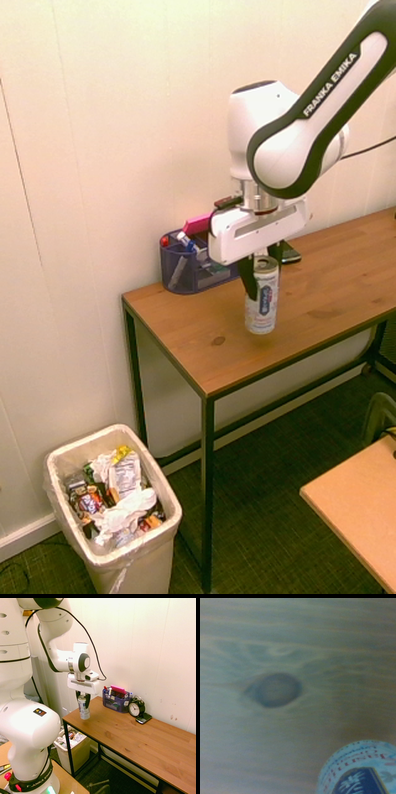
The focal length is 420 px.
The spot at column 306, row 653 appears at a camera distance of 26 cm.
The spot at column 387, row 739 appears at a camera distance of 27 cm.
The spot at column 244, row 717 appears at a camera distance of 27 cm.
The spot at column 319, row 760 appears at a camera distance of 27 cm.
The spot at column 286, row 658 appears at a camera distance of 26 cm.
